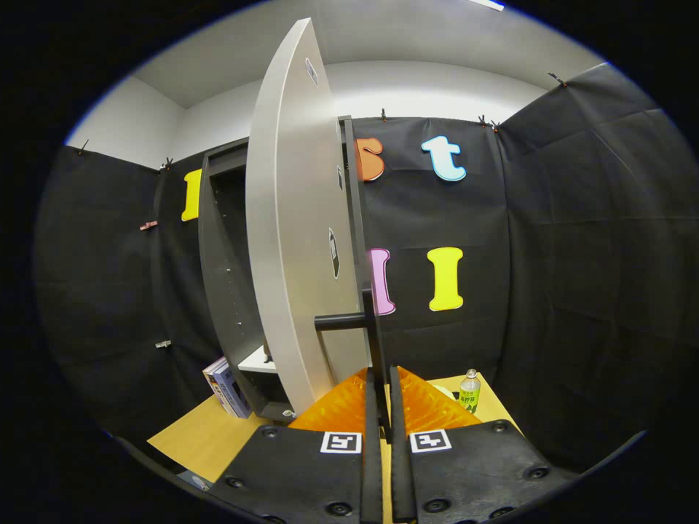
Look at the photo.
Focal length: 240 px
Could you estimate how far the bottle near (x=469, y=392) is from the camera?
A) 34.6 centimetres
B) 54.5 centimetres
B

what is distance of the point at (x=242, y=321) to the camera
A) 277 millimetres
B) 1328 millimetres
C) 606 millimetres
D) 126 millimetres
C

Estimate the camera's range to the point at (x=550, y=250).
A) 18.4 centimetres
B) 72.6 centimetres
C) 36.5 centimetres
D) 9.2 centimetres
B

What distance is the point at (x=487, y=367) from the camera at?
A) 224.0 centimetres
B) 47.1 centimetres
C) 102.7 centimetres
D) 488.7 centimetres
C

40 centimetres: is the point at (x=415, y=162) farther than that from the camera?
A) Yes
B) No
A

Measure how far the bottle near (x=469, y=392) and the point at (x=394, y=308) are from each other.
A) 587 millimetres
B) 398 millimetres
A

